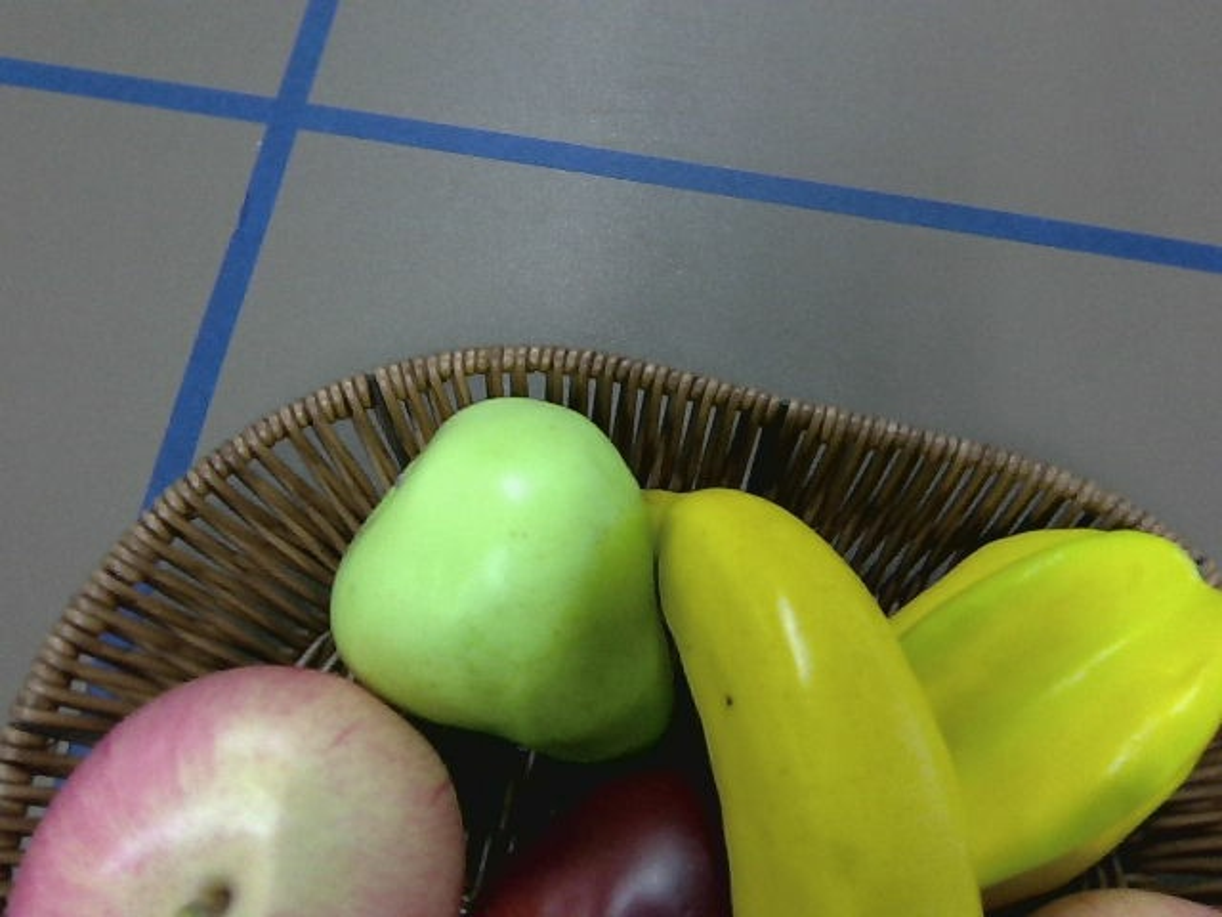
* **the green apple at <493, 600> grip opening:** 7 centimetres
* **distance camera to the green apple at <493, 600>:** 17 centimetres
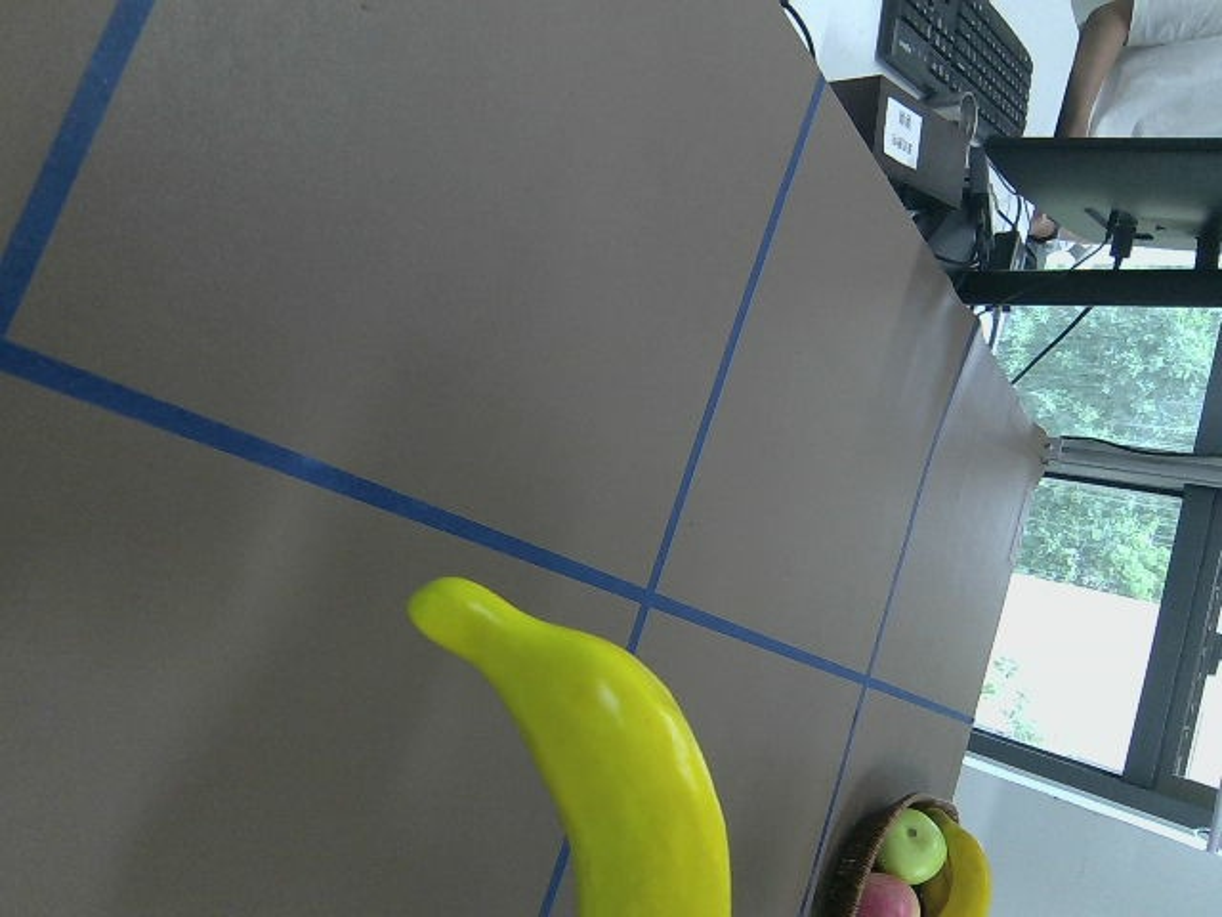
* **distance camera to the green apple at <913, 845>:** 90 centimetres
